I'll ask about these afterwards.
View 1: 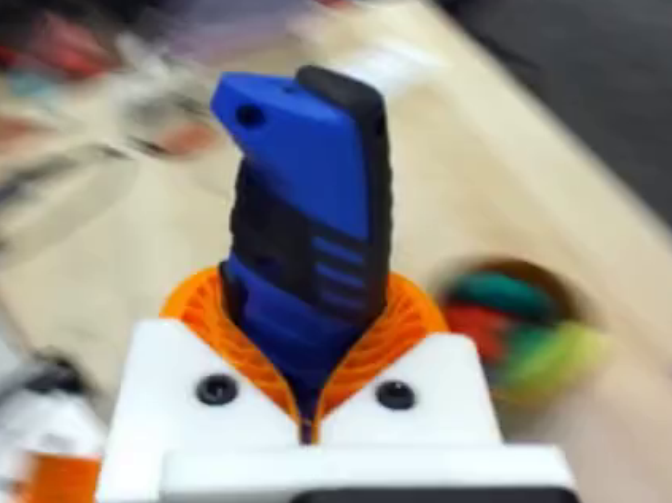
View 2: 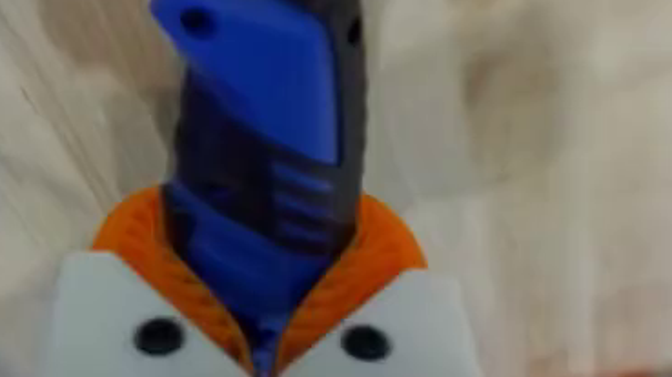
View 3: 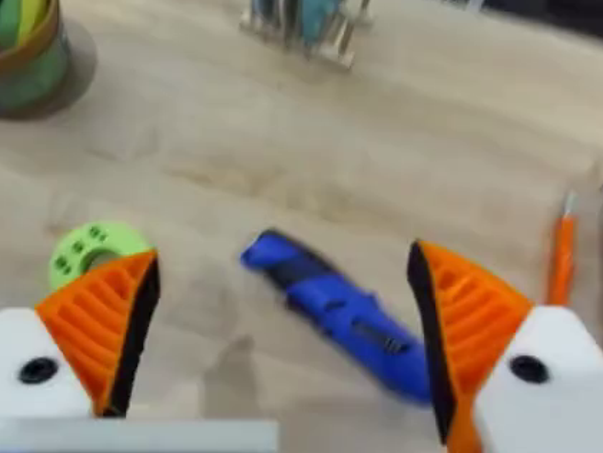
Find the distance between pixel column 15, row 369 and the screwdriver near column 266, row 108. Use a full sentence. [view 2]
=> The vector from pixel column 15, row 369 to the screwdriver near column 266, row 108 has a length of 208 mm.
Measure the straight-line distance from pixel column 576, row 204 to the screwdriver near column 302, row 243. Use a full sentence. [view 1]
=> The distance from pixel column 576, row 204 to the screwdriver near column 302, row 243 is 612 mm.
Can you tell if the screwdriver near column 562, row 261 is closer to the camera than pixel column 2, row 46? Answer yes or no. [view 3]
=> No
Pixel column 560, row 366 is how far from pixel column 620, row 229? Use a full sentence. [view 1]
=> The Euclidean distance from pixel column 620, row 229 to pixel column 560, row 366 measures 274 mm.
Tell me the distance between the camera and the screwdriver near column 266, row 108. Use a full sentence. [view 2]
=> From where the picture was taken, the screwdriver near column 266, row 108 is about 155 mm away.
